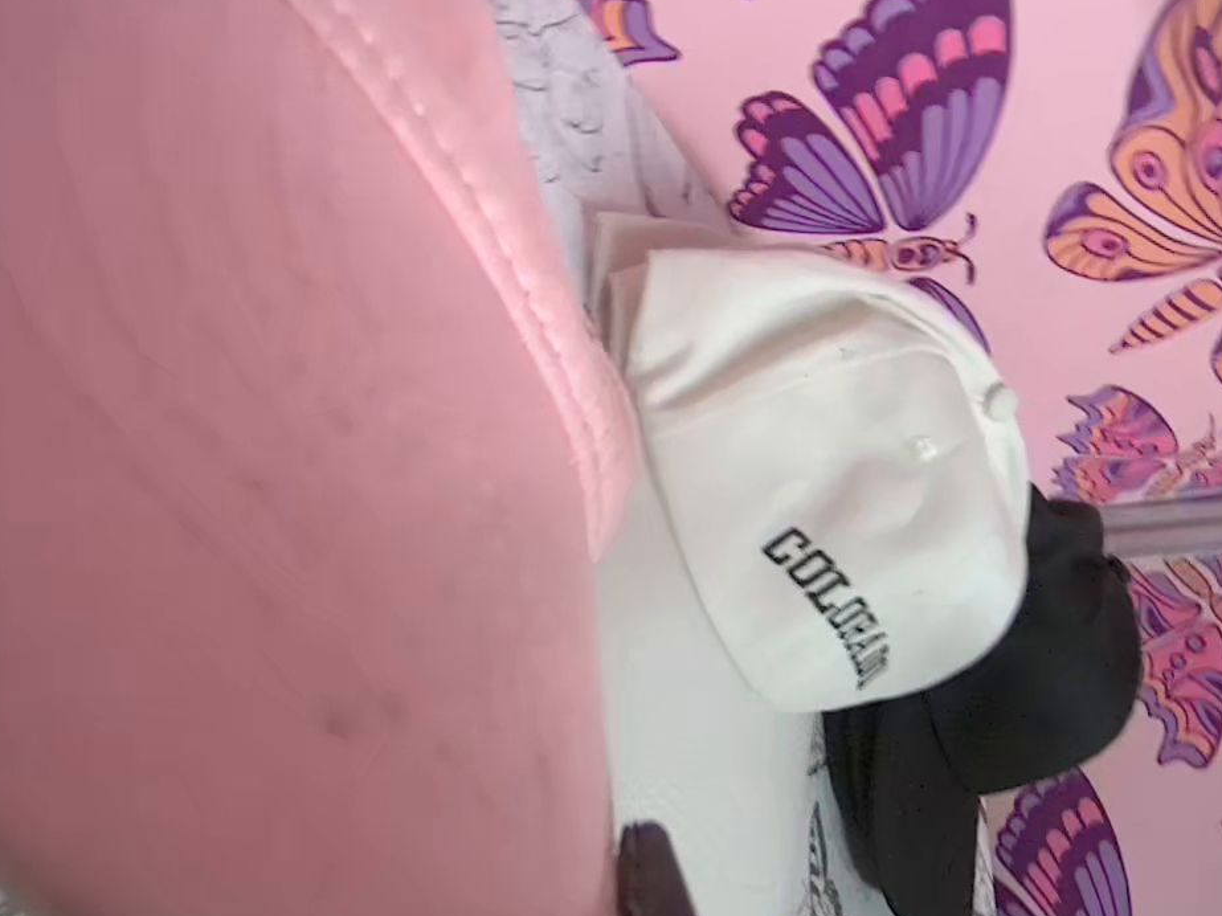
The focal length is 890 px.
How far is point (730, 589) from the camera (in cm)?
30.4
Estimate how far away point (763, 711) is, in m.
0.335
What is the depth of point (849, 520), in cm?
30.4
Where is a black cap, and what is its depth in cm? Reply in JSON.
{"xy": [1029, 711], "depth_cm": 43.3}
